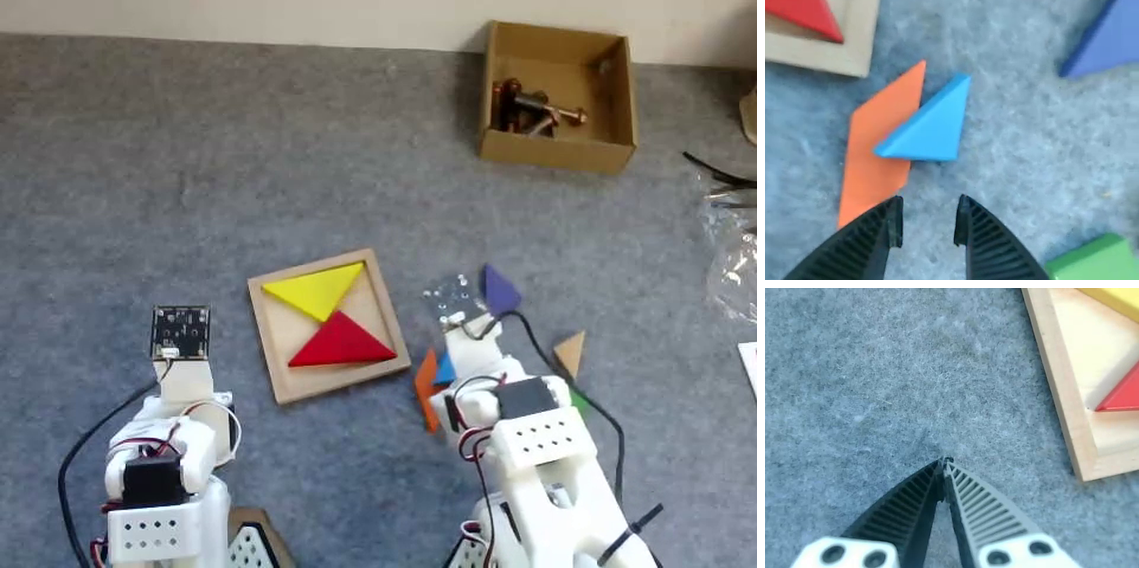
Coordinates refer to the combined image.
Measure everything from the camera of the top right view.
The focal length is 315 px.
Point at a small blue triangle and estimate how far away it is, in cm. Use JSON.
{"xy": [929, 126], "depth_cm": 11.5}
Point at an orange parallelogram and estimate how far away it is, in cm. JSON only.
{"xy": [863, 171], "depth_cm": 12.5}
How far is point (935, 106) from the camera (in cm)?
11.5
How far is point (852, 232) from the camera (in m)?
0.098
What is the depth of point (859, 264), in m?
0.088
